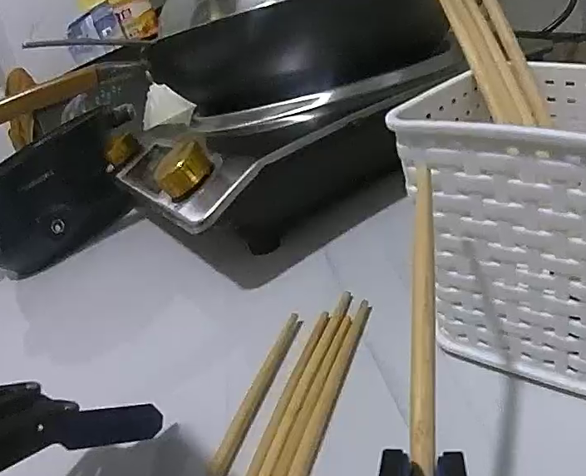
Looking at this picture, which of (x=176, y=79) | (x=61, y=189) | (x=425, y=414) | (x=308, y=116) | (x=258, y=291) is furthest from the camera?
(x=61, y=189)

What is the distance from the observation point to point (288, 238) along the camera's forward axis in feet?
1.297

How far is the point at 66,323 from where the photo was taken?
16.40 inches

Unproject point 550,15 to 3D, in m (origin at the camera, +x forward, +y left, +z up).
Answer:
(0.518, -0.285, 0.283)

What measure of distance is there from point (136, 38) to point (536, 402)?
1.076 meters

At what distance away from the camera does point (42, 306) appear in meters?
0.474

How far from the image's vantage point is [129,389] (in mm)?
300

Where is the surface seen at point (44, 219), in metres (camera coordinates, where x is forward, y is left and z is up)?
(0.537, 0.286, 0.032)

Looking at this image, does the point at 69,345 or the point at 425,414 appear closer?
the point at 425,414

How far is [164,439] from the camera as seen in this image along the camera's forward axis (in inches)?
9.83

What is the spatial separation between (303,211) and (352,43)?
5.28 inches

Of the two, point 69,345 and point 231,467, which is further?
point 69,345

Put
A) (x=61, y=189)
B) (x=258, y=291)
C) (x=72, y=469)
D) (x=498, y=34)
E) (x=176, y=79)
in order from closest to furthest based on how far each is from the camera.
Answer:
(x=498, y=34), (x=72, y=469), (x=258, y=291), (x=176, y=79), (x=61, y=189)

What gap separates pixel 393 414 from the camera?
0.696 ft

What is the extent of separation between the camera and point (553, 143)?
13.8 centimetres

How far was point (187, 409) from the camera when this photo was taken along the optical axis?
0.867 feet

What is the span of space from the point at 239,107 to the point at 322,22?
10.7 cm

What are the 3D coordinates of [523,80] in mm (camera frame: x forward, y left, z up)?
(215, -102, 77)

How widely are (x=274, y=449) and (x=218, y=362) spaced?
8.9 cm

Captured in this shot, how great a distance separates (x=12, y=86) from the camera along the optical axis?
0.907 meters

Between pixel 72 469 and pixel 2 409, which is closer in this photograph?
pixel 2 409

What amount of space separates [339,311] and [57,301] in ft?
1.039

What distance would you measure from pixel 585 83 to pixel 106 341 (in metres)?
0.349
